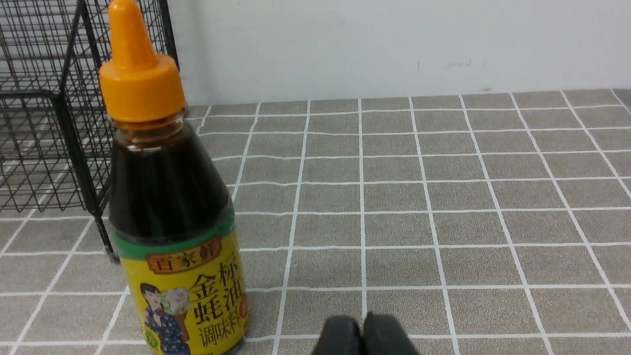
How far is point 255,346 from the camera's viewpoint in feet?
1.091

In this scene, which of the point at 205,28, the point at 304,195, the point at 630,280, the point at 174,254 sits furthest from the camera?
the point at 205,28

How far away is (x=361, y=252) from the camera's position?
0.397 meters

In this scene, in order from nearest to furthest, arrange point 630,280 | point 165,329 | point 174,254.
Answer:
point 174,254
point 165,329
point 630,280

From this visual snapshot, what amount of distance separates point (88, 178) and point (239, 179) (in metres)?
0.131

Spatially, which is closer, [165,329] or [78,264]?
[165,329]

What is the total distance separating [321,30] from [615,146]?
278mm

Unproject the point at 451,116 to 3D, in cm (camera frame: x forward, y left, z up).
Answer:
(55.9, -12.7, 5.6)

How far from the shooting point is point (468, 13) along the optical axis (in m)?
0.555

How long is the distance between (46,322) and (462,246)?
261 mm

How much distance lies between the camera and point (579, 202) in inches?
16.99

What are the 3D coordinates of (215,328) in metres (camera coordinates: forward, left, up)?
(0.307, 0.051, -0.077)

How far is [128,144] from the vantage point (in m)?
0.261

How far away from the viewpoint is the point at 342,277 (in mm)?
378

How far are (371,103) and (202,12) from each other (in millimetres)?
178

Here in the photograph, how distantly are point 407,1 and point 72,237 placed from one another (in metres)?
0.345

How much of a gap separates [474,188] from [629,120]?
190mm

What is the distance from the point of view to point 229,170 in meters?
0.499

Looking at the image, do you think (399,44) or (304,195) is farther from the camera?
(399,44)

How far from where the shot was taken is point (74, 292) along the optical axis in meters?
0.381

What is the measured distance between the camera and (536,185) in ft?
1.489

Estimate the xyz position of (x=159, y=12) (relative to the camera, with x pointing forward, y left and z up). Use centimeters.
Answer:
(54.6, 13.7, 14.5)

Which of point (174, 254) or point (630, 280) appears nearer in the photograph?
point (174, 254)
